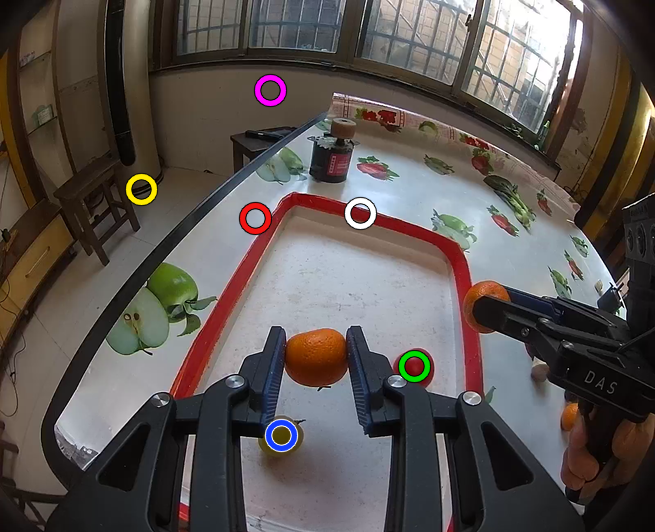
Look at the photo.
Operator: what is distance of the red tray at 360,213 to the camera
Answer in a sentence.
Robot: The distance between the lens and the red tray at 360,213 is 267 millimeters.
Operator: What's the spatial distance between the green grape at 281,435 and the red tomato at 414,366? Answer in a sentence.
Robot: The distance of the green grape at 281,435 from the red tomato at 414,366 is about 99 millimeters.
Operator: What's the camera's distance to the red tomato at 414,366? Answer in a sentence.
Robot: From the viewpoint of this photo, the red tomato at 414,366 is 157 millimeters away.
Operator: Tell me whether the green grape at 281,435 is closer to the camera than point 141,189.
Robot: Yes
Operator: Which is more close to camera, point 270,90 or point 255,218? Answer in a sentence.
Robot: Looking at point 270,90 and point 255,218, what sits nearer the lens is point 255,218.
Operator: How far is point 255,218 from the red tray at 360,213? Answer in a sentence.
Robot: The red tray at 360,213 lies at a distance from point 255,218 of about 115 millimeters.
